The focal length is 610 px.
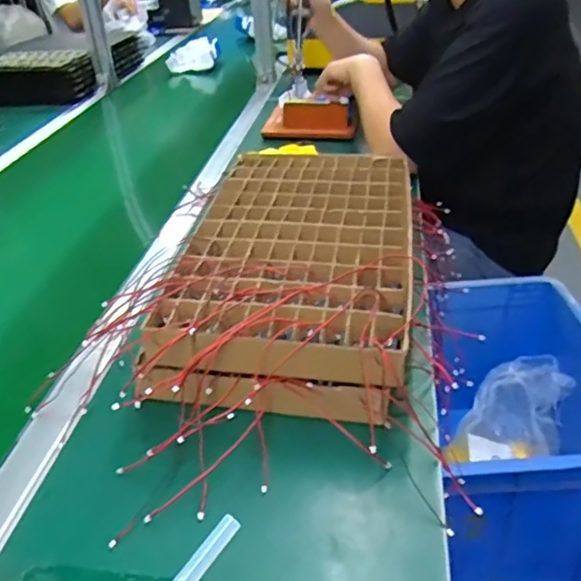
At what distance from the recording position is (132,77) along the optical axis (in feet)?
5.929

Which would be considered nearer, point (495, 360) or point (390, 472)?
point (390, 472)

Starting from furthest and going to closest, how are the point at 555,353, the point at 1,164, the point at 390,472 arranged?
1. the point at 1,164
2. the point at 555,353
3. the point at 390,472

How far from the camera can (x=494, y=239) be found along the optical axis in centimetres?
129.7

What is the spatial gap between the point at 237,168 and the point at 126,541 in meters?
0.559

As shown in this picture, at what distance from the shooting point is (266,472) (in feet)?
1.715

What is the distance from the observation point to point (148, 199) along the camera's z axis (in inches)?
73.39

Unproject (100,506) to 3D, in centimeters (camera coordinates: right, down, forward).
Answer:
(-16.1, 18.3, 51.4)

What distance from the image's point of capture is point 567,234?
2.146 meters

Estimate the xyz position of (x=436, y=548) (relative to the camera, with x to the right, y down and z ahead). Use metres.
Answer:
(0.112, 0.198, 0.464)

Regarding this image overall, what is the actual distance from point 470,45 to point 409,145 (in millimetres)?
261

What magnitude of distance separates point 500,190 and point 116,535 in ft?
3.282

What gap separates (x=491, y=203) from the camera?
1237mm

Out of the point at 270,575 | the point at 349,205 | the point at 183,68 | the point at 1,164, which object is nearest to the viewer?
the point at 270,575

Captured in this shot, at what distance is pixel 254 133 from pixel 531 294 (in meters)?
0.620

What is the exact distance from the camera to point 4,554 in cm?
47.8

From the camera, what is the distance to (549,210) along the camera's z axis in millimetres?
1226

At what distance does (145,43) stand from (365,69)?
1177 mm

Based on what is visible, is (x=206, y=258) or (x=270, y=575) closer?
(x=270, y=575)

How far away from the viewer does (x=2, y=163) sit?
1.181m

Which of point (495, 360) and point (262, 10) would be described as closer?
point (495, 360)

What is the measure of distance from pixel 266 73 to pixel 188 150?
0.381 meters

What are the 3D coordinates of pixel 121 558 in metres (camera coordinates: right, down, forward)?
(-0.131, 0.207, 0.469)
